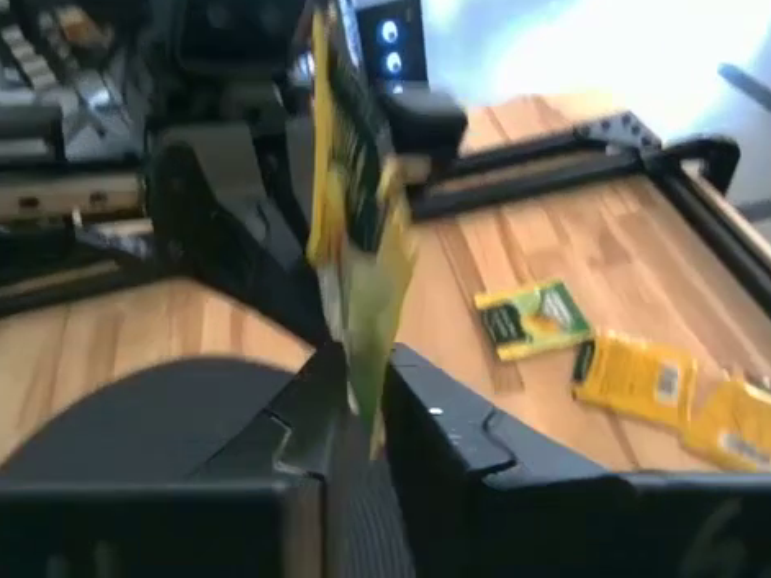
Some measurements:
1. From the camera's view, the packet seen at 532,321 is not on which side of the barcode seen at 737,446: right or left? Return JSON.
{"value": "right"}
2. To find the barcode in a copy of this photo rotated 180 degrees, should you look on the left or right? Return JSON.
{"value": "left"}
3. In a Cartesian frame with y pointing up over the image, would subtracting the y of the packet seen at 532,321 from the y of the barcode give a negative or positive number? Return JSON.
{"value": "negative"}
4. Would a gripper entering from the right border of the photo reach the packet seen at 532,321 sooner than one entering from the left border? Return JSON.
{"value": "yes"}
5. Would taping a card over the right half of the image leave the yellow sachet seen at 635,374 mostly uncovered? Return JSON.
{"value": "no"}
